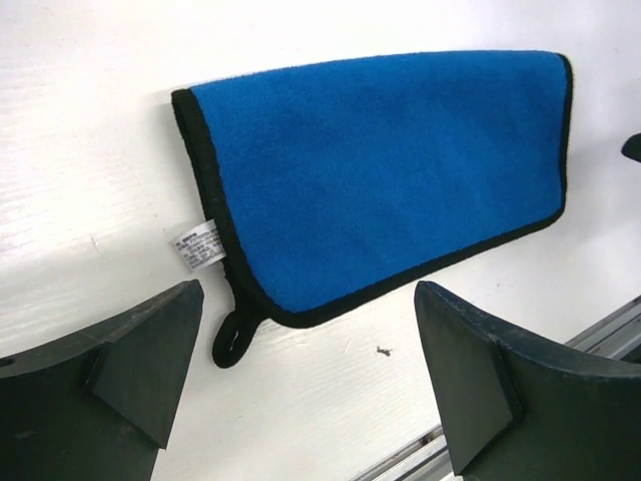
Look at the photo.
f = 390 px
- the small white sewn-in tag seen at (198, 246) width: 2.1 centimeters
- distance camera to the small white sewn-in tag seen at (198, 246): 21.1 centimeters
